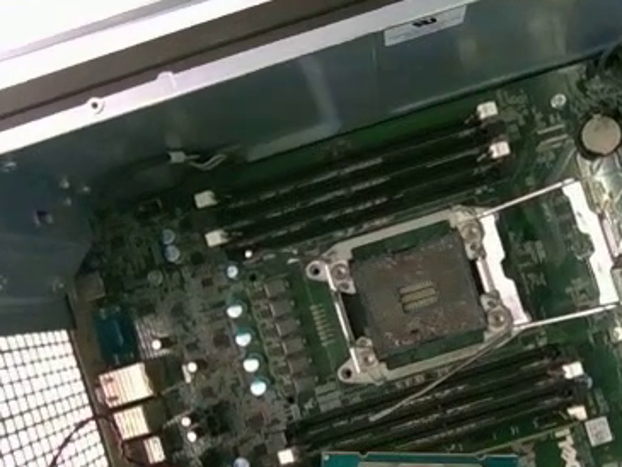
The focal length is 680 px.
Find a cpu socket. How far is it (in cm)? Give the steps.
Location: (421, 287)
Opposite edges: (340, 319), (501, 269)
Apparent span = sqrt((501 - 340)^2 + (319 - 269)^2) = 169 px
Real span ≈ 8.6 cm
Distance = focal length * real span / apparent span = 680 * 8.6 / 169 = 34.6 cm
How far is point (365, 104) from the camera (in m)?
0.314
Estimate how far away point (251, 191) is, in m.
0.353
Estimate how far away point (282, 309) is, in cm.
34.8
